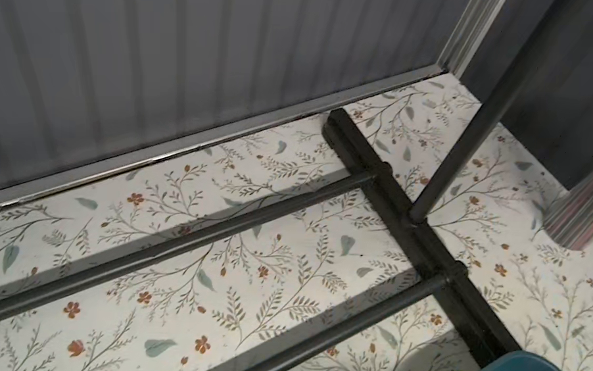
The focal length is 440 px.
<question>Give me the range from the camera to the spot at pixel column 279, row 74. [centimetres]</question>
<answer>65.8 cm</answer>
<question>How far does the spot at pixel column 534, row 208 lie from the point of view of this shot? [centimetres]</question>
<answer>68.2 cm</answer>
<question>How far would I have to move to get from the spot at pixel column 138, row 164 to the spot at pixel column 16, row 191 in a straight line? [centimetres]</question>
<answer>14.7 cm</answer>
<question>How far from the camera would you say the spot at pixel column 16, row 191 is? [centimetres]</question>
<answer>51.0 cm</answer>
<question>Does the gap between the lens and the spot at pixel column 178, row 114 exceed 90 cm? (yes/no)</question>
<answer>No</answer>
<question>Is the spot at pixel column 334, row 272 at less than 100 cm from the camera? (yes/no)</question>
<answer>Yes</answer>
